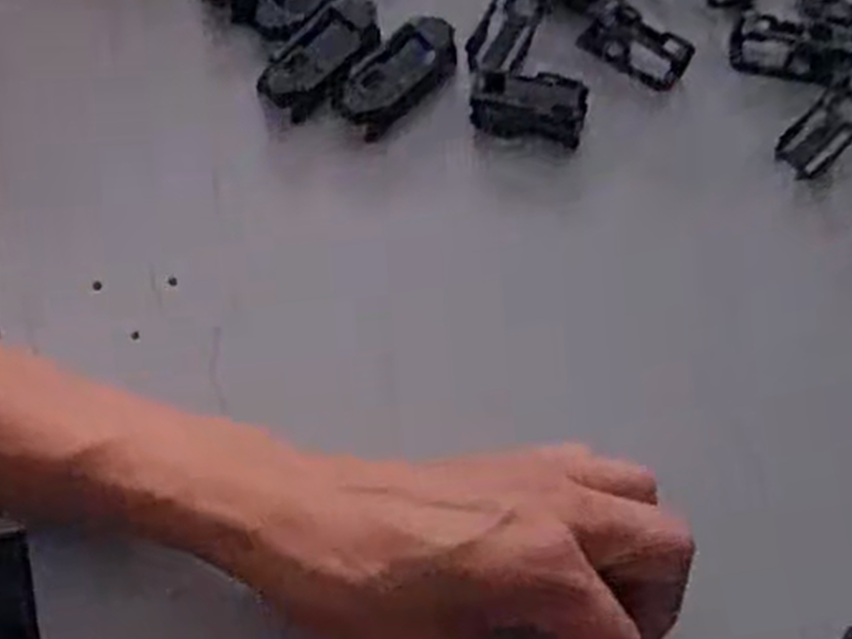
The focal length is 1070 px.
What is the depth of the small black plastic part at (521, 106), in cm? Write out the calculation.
Opposite edges: (469, 97), (586, 116)
Real span ≈ 4.3 cm
Apparent span = √((586 - 469)² + (116 - 97)²) = 119 px
Depth = focal length × real span / apparent span = 1070 × 4.3 / 119 = 38.7 cm
